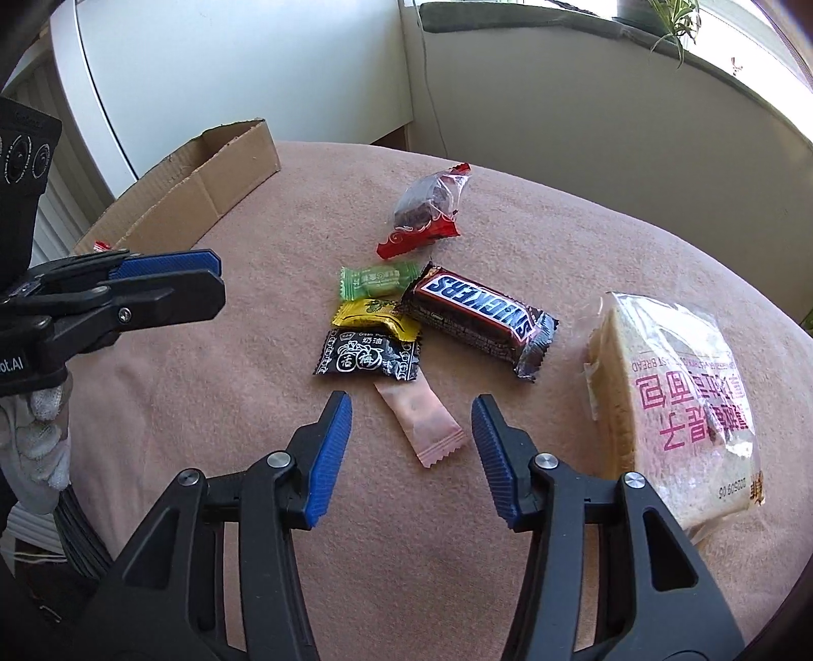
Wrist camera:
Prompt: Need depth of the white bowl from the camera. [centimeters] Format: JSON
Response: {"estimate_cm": null}

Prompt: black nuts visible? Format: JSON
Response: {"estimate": false}

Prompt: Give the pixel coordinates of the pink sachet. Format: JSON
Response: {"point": [421, 424]}

